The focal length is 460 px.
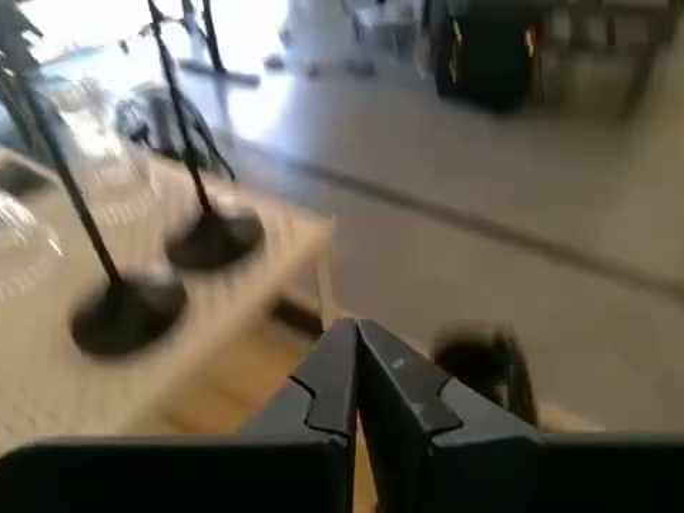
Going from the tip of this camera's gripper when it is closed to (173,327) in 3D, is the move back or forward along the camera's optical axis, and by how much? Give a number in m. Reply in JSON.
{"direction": "forward", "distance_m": 0.152}

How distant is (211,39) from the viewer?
124.52 inches

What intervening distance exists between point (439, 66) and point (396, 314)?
1.853m

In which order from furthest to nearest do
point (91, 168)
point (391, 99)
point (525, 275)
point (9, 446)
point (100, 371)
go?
1. point (391, 99)
2. point (525, 275)
3. point (91, 168)
4. point (100, 371)
5. point (9, 446)

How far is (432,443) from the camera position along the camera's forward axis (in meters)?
0.057

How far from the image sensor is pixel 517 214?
78.55 inches

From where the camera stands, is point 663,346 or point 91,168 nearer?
point 91,168

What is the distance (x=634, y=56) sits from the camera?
2537 mm

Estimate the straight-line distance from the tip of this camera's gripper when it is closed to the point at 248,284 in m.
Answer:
0.191

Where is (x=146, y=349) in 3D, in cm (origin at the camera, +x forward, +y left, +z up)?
(25.1, 11.0, -5.2)

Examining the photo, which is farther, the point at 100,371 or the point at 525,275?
the point at 525,275

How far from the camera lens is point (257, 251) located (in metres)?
0.310

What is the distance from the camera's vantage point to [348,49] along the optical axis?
354.0 centimetres

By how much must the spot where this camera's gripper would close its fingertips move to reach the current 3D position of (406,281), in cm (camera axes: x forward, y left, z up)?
(160.2, -23.2, -7.3)

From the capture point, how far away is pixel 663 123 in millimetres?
2561

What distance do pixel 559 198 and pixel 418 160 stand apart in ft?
2.210

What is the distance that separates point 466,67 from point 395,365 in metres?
2.930

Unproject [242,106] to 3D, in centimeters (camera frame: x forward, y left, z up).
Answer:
(286.3, 62.9, 95.0)

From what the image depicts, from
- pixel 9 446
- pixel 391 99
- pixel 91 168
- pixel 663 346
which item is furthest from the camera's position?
pixel 391 99

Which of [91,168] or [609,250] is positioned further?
[609,250]

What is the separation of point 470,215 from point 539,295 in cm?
48.4

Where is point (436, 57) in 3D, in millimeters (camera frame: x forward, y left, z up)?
(2813, -572, 1209)

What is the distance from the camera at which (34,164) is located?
683 millimetres

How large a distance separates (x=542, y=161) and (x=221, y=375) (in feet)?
7.332

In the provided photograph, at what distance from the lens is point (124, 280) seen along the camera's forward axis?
26.2 centimetres

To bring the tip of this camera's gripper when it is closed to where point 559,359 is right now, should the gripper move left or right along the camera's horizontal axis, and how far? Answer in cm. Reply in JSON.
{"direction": "right", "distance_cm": 66.7}

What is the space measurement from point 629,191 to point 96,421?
2.377 meters
